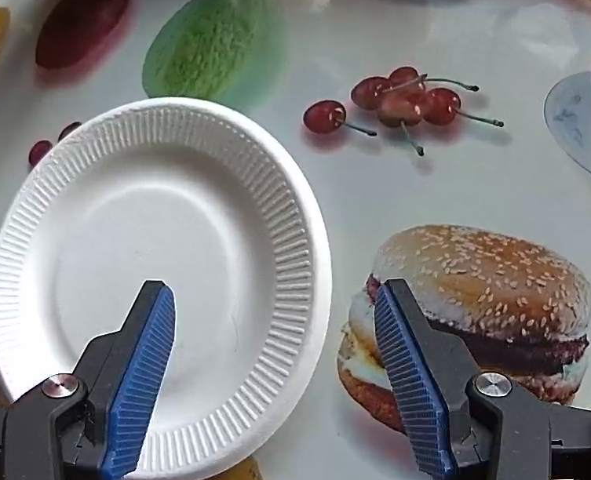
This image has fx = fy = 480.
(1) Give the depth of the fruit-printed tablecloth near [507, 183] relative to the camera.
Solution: approx. 0.181 m
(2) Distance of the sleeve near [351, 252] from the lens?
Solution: not in frame
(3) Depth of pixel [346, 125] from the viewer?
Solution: approx. 0.207 m
